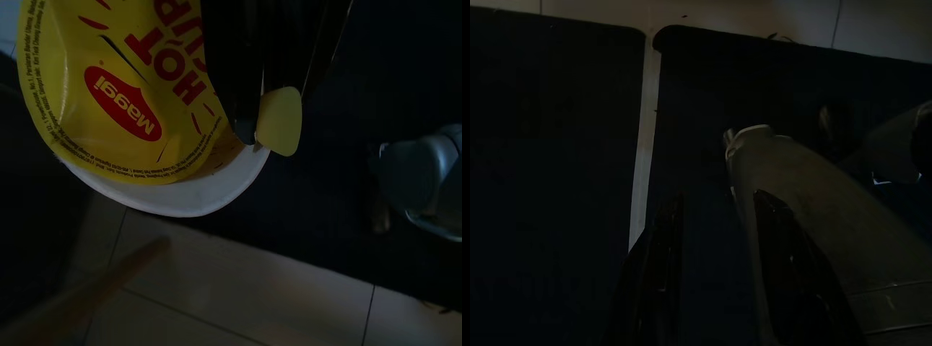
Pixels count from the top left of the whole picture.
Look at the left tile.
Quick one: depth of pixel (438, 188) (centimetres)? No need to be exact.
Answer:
I'd say 26 centimetres.
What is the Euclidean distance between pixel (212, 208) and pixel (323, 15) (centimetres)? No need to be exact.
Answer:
I'd say 8 centimetres.
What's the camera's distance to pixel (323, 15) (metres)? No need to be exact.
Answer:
Approximately 0.06 metres.
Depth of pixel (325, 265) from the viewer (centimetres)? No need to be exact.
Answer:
Roughly 63 centimetres.
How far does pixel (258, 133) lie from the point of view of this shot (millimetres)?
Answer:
I'd estimate 83 millimetres.
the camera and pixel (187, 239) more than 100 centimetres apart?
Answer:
no
